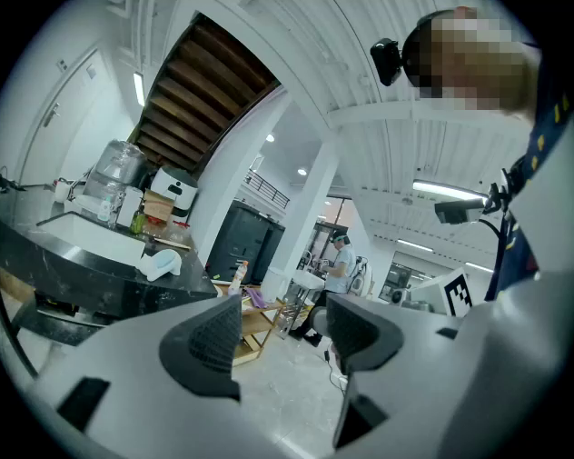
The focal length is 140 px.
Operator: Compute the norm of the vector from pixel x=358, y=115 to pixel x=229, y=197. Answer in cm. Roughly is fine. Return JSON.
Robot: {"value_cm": 167}
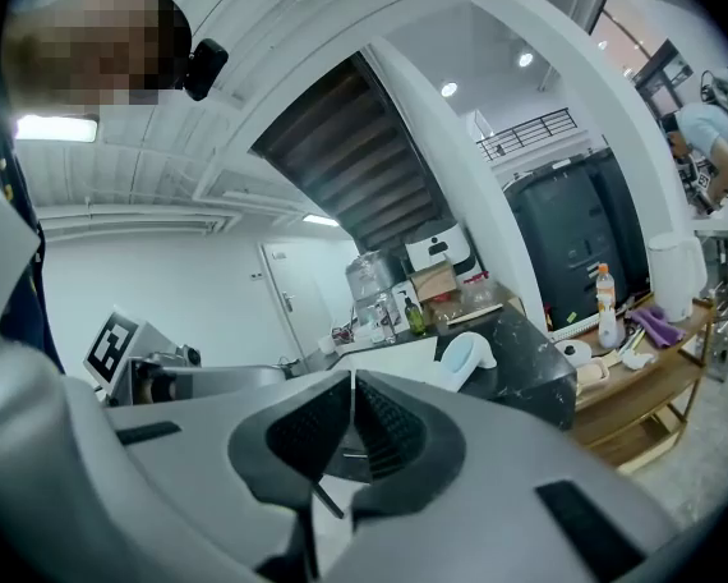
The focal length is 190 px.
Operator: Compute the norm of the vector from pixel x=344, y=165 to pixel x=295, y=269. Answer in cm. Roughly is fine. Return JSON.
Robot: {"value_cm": 207}
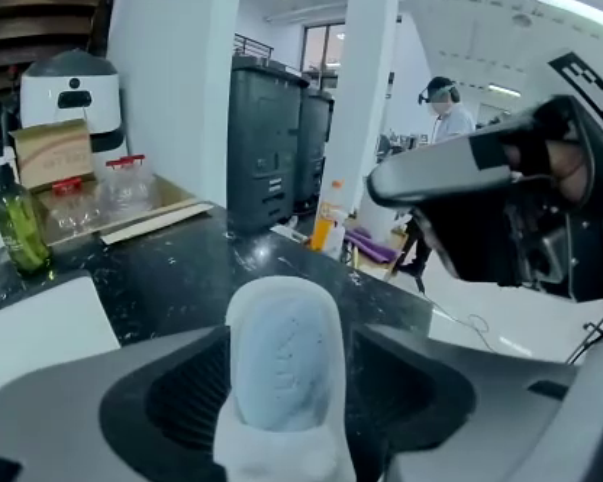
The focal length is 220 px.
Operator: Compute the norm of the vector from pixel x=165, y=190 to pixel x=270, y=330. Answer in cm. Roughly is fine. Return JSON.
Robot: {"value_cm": 94}
